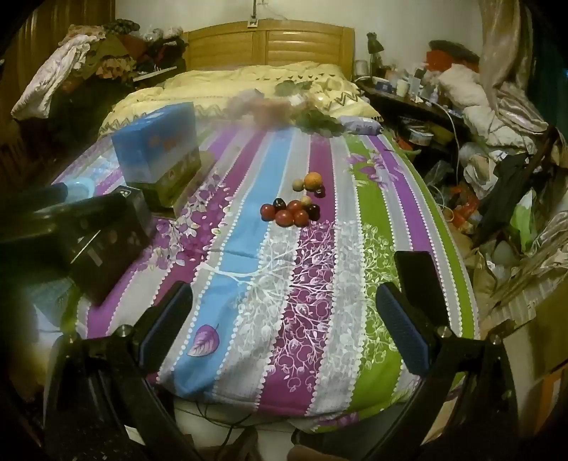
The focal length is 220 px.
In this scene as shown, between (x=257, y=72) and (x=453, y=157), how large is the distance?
56.41 inches

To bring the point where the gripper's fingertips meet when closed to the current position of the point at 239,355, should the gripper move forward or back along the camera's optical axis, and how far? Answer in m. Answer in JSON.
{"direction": "forward", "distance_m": 0.098}

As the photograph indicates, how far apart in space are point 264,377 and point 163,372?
0.438 ft

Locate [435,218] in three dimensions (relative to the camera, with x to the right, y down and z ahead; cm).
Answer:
(34.2, -1.5, 39.4)

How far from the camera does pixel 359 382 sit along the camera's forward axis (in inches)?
8.11

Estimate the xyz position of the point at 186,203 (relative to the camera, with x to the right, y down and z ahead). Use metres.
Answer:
(-0.191, -0.045, 0.414)

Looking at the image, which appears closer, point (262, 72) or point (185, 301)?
point (185, 301)

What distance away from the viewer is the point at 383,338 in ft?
0.785

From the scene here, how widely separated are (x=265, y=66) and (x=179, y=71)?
0.825 meters

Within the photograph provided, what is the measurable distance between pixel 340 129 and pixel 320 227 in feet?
1.590

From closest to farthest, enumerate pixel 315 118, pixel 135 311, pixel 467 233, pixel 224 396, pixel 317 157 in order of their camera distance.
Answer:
1. pixel 224 396
2. pixel 135 311
3. pixel 317 157
4. pixel 315 118
5. pixel 467 233

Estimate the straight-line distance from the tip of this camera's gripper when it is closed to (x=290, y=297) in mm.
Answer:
176

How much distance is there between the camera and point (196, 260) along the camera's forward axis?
0.334 metres

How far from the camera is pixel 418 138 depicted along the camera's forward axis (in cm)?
105.6

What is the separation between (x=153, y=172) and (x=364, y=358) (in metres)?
0.431

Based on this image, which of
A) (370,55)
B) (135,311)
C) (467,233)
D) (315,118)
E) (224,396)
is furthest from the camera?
(370,55)

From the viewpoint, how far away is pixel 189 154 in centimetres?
42.6

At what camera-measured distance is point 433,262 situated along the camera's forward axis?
0.317m

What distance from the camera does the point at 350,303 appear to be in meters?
0.280

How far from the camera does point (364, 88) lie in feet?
3.422

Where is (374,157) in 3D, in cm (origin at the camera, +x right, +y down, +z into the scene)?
(26.7, -19.2, 56.0)

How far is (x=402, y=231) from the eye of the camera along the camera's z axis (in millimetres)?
374

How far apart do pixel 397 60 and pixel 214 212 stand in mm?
1947

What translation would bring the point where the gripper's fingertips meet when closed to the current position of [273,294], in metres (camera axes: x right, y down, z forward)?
(-0.011, 0.060, 0.165)

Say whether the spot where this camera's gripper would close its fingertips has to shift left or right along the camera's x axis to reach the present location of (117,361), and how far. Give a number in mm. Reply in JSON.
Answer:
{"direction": "left", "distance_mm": 57}

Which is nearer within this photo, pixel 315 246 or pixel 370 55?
pixel 315 246

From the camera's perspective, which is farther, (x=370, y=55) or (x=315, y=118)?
(x=370, y=55)
